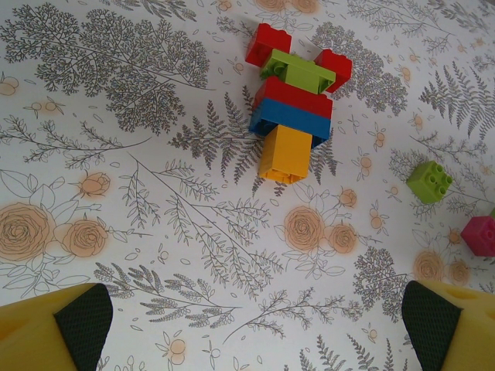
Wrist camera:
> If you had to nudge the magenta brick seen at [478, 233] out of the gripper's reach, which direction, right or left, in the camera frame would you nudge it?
Right
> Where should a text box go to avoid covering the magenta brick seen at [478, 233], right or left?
Left
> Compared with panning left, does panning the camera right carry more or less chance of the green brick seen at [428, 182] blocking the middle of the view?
More
